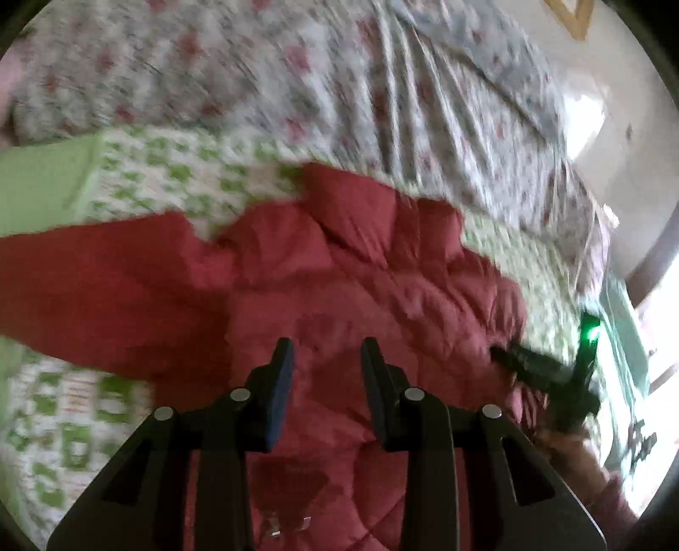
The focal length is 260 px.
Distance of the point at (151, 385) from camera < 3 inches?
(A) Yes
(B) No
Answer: (B) No
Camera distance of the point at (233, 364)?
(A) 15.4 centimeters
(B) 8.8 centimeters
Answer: (A) 15.4 centimeters
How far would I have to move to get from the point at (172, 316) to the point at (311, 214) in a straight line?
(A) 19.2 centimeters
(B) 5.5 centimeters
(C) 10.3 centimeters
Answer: (A) 19.2 centimeters
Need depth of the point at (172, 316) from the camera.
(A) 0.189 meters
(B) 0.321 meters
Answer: (A) 0.189 meters
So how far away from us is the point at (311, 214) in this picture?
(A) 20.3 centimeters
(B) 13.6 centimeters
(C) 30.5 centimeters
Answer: (C) 30.5 centimeters
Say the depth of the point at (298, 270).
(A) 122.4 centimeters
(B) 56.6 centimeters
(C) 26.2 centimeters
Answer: (C) 26.2 centimeters
